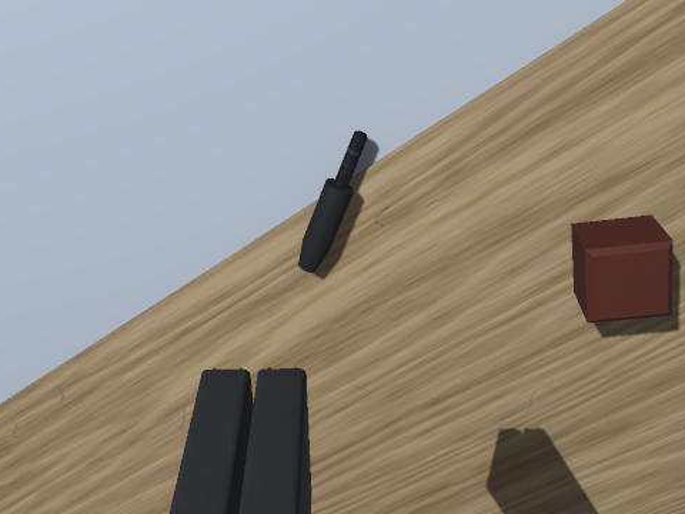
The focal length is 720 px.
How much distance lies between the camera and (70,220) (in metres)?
0.189

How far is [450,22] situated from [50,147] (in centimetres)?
10.3

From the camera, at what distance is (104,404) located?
211 millimetres

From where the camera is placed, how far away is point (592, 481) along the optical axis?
205mm

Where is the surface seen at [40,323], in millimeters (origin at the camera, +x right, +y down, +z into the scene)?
(-85, 19, 203)

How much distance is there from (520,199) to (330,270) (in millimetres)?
51

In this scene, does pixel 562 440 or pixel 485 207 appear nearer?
pixel 485 207

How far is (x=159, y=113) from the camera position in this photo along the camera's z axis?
17.4 centimetres

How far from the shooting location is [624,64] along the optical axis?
0.158m

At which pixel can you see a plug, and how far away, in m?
(330, 209), 0.171 m

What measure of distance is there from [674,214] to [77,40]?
0.148 m

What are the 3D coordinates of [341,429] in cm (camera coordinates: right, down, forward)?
(0.0, 4.9, 20.6)

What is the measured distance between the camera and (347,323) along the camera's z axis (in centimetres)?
19.2

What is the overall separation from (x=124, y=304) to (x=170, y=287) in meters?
0.015

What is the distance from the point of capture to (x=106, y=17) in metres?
0.166

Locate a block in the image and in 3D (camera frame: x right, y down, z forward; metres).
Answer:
[622, 269], at (0.062, 0.003, 0.158)

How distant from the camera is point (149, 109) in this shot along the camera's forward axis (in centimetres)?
17.4

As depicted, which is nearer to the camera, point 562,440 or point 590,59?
point 590,59
